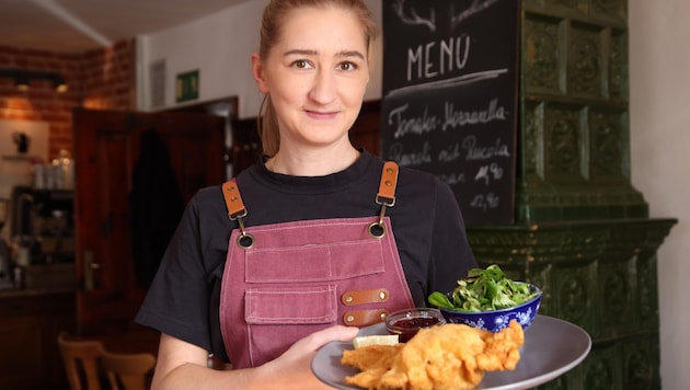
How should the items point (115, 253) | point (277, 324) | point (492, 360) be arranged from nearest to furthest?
point (492, 360), point (277, 324), point (115, 253)

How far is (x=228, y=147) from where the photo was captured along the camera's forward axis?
19.3 ft

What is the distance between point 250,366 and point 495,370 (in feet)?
1.69

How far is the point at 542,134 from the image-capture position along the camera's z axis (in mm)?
2990

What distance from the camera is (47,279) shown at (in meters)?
6.07

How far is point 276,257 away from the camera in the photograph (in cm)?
147

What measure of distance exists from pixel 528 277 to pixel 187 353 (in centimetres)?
170

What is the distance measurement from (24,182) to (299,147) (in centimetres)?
673

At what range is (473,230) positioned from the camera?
298cm

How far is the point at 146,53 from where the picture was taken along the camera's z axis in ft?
21.6

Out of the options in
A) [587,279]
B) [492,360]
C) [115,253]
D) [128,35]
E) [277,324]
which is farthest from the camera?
[128,35]

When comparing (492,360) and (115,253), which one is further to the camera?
(115,253)

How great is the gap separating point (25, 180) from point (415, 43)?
17.4ft

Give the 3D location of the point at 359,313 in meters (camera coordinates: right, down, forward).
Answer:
(0.03, 0.22, 1.42)

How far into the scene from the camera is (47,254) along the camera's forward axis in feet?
20.1

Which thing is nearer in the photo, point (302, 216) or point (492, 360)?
point (492, 360)

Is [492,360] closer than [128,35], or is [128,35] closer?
[492,360]

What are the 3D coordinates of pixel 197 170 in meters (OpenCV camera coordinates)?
(-1.13, -0.19, 5.98)

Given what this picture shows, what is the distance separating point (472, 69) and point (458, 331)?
2.18m

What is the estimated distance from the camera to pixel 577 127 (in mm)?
3150

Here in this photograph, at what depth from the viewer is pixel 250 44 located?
5.50m

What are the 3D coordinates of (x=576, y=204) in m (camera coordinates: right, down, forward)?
(0.90, 0.04, 3.02)

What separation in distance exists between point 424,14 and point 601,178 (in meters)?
1.04
